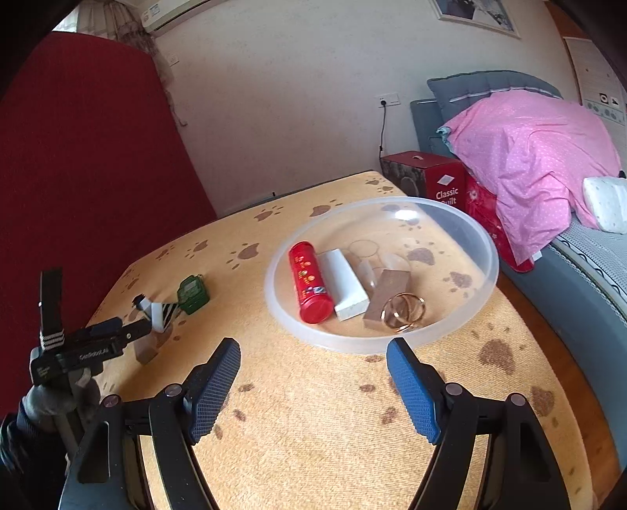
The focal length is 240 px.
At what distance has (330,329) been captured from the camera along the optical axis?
20.7 cm

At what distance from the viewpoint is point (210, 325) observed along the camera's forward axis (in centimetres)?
26.0

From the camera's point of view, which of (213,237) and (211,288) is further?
(213,237)

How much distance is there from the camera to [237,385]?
0.614 ft

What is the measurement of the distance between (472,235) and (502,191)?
3.140ft

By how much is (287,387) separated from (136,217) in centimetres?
96.4

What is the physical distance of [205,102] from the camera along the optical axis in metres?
1.19

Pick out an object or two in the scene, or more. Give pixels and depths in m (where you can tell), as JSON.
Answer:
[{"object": "pink quilt", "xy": [540, 156]}, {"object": "white bar", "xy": [345, 286], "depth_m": 0.222}, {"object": "red tube", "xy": [309, 283], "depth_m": 0.210}, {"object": "clear round plastic bowl", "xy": [486, 251]}, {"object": "brown block", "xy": [386, 294]}]

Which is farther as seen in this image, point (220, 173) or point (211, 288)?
point (220, 173)

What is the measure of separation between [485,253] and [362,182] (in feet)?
1.14

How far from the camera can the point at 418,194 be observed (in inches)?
46.45

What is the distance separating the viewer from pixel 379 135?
1.41 m

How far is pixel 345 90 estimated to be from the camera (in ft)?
4.03

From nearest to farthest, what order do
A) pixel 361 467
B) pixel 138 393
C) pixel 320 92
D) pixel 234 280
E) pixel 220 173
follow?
pixel 361 467, pixel 138 393, pixel 234 280, pixel 320 92, pixel 220 173

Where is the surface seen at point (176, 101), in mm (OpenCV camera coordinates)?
(-951, -1207, 1132)

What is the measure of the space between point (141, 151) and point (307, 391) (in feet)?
4.12

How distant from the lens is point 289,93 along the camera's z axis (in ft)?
4.02

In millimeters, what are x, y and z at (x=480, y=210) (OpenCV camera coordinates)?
(883, -353, 1035)
